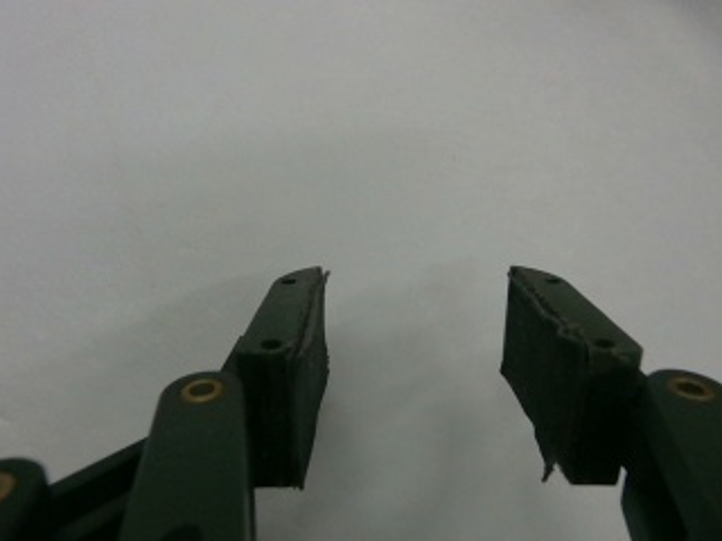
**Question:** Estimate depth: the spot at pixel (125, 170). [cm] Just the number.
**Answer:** 12.5

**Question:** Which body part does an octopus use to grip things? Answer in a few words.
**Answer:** Its arms, with suckers

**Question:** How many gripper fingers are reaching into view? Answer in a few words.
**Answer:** Two fingers

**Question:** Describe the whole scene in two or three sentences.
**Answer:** Dark gripper jaws with worn, ragged pads reach in from the bottom of the view, with brass-coloured rings at their joints. Behind them is a plain, pale grey surface with soft shadows. Nothing is being held between the jaws.

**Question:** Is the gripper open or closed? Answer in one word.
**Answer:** Open

